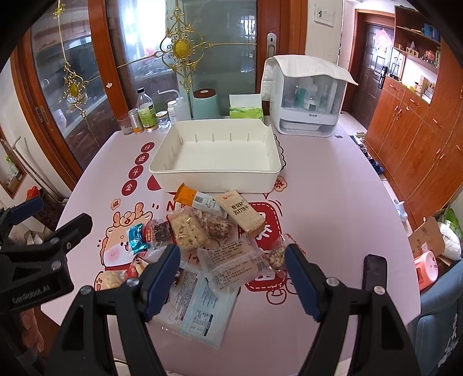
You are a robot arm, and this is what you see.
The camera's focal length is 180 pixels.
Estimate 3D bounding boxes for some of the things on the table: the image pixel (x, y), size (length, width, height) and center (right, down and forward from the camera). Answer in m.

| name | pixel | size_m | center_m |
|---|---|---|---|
| clear plastic snack package | [226, 267] | [0.115, 0.089, 0.053] | [0.005, 0.141, 0.303] |
| beige cracker package | [238, 209] | [0.124, 0.051, 0.031] | [0.021, 0.056, 0.390] |

